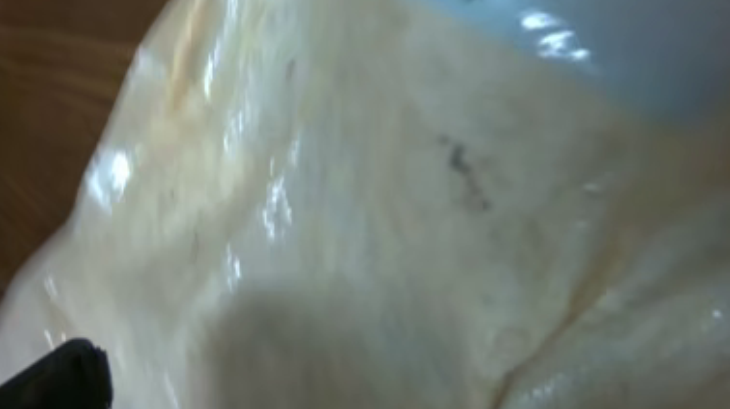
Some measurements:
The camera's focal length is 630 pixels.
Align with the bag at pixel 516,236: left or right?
right

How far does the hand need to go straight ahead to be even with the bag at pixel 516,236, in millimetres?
20 millimetres

